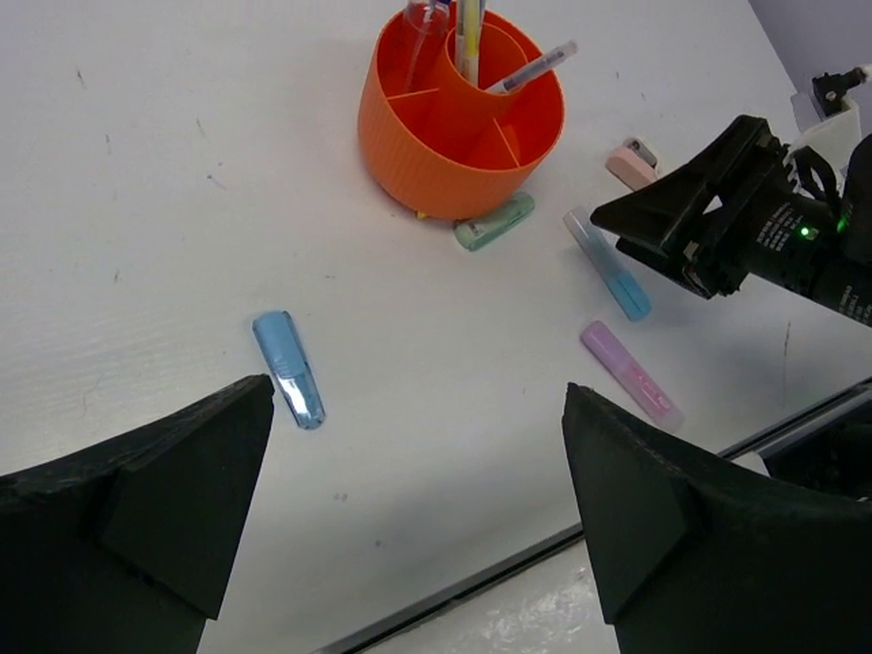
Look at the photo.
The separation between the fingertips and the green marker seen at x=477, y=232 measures 31.5 centimeters.
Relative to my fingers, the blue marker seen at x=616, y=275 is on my right.
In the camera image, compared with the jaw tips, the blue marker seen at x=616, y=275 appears higher.
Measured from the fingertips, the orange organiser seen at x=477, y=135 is 29.4 centimeters away.
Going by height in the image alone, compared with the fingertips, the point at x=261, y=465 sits lower.
